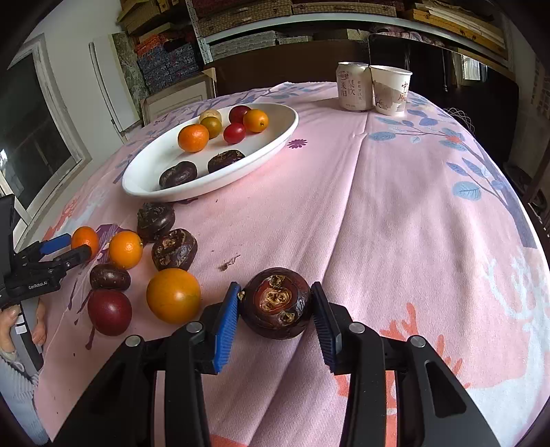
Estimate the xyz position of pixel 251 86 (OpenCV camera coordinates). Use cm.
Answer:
(-14.3, -84.2, 98.4)

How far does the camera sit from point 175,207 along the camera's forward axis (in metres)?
0.218

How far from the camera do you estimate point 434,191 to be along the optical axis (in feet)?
0.499

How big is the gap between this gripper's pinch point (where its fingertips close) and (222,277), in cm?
4.6

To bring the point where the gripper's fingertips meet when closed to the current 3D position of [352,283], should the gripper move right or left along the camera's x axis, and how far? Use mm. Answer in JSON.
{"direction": "right", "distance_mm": 47}

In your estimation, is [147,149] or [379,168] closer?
[379,168]

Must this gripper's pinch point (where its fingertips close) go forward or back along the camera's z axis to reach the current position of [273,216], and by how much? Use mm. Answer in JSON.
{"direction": "forward", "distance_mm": 51}

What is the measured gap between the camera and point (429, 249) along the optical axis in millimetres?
124

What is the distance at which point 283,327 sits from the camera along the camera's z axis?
0.097 m

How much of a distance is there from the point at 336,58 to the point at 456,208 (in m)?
1.076

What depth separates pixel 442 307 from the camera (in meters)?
0.098

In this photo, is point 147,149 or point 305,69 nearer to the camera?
point 147,149

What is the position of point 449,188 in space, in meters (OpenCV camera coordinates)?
(0.165, -0.044, 0.148)

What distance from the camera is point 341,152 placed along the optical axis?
0.223 metres

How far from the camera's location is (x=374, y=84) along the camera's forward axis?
0.259m

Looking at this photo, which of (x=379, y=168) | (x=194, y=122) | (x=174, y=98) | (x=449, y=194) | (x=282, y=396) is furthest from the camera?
(x=174, y=98)

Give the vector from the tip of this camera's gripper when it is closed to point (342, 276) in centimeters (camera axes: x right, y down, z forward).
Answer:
(4.1, -1.0, 0.1)

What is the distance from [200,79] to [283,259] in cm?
131.6

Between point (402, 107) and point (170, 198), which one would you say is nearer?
point (170, 198)

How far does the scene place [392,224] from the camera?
146mm

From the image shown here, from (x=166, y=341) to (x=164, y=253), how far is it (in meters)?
0.098

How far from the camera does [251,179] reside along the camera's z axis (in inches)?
8.67

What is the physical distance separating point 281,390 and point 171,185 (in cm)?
20.8

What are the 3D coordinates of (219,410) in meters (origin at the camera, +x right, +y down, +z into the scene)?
(-0.033, 0.101, 0.087)

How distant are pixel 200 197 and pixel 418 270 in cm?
21.6

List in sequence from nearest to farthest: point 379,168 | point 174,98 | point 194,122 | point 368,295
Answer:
point 368,295
point 379,168
point 194,122
point 174,98
